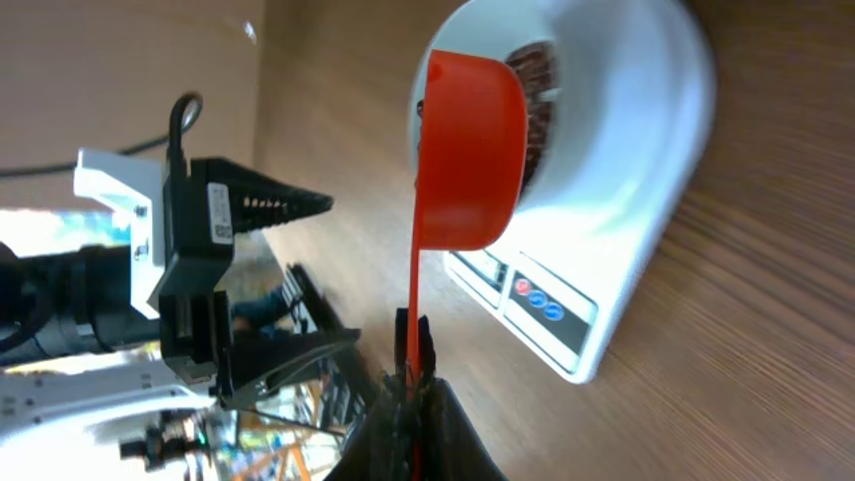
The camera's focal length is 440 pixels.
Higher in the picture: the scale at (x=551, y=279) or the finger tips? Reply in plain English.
In the picture, the scale at (x=551, y=279) appears higher than the finger tips.
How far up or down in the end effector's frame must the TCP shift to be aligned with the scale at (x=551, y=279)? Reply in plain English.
The TCP, moving up or down in the gripper's frame to center on the scale at (x=551, y=279), needs to go 6.4 cm down.
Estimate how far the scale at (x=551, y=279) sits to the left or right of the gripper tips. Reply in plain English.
With respect to the gripper tips, the lateral displacement of the scale at (x=551, y=279) is 7.9 cm right.
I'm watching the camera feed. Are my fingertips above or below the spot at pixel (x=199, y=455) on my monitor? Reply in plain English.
In the image, the fingertips are above the spot at pixel (x=199, y=455).
